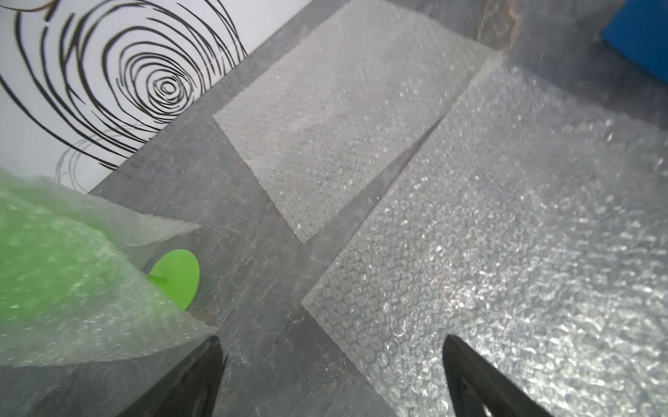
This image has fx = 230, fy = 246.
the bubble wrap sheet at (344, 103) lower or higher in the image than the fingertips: higher
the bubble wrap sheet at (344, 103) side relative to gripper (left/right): right
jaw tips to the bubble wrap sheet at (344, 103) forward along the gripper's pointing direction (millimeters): 257
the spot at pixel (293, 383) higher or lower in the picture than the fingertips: lower
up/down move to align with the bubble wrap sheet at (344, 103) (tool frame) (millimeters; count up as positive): 68
